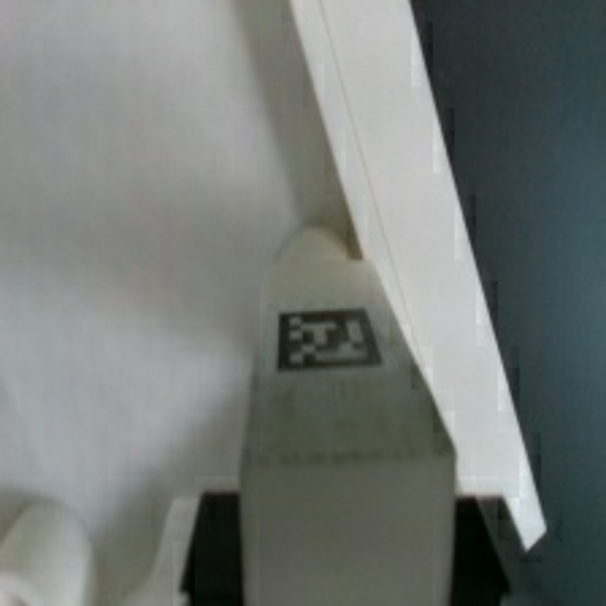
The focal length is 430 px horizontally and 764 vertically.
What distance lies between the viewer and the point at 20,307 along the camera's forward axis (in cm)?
14.4

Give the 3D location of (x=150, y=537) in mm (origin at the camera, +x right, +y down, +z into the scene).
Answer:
(-55, 47, 151)

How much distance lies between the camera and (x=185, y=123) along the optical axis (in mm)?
137

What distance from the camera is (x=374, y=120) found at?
0.12 m

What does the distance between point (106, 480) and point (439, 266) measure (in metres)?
0.12

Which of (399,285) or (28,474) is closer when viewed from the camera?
(399,285)

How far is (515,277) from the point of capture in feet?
0.50

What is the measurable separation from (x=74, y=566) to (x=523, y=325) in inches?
6.36

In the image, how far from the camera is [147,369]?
0.475ft

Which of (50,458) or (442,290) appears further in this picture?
(50,458)

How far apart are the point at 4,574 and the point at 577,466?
0.653 feet

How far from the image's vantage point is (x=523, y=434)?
16.0 cm

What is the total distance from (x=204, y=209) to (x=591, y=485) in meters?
0.15

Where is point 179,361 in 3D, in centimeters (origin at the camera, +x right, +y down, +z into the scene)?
(-4.3, 1.2, 14.4)

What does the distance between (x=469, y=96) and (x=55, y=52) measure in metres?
0.13

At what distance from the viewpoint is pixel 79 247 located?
0.14m

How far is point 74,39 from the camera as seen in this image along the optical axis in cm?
13.4

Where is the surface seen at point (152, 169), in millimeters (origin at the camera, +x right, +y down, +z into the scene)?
(-50, -24, 139)

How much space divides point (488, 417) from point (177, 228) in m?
0.10

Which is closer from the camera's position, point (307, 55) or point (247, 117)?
point (307, 55)

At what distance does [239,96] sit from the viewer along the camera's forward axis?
0.14 meters
